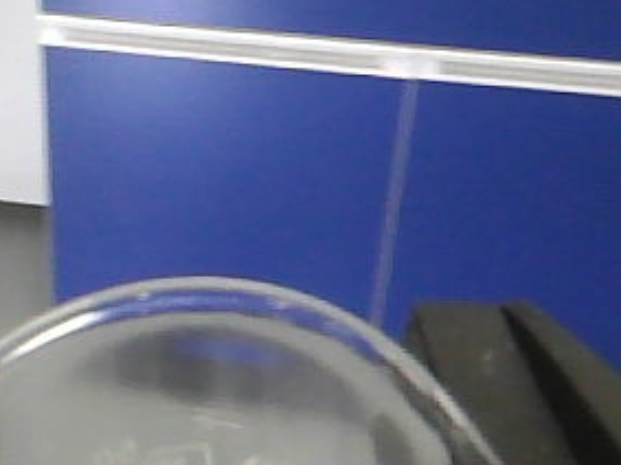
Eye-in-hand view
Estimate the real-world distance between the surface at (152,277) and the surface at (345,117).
approx. 12.2 inches
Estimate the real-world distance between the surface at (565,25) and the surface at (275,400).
approx. 40.4 inches
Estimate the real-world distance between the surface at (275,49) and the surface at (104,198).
approx. 10.8 inches
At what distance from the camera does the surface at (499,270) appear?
approx. 49.8 inches
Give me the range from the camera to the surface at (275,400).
approx. 4.4 inches
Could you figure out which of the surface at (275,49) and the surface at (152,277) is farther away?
the surface at (152,277)
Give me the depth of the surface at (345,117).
approx. 45.2 inches
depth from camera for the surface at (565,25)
approx. 42.5 inches
